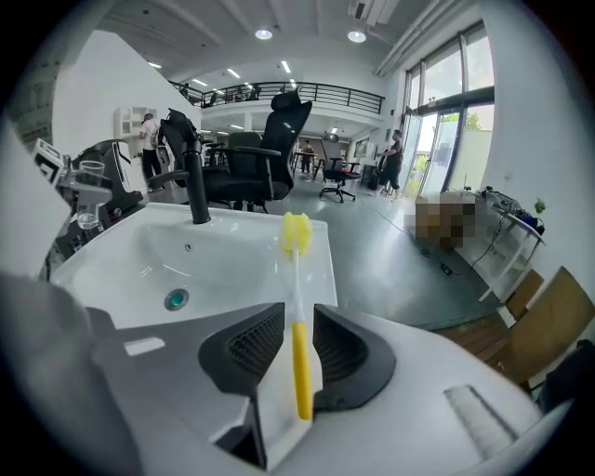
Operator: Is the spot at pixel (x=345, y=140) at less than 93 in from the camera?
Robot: No.
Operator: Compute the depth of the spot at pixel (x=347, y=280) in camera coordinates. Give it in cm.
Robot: 87.3 cm.
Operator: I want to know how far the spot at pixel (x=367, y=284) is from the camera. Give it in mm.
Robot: 848 mm.
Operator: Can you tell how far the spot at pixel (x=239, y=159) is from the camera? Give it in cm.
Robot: 106.2 cm.
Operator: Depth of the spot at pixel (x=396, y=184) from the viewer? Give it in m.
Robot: 3.248 m.
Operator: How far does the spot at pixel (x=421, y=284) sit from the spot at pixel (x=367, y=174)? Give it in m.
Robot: 4.759 m.
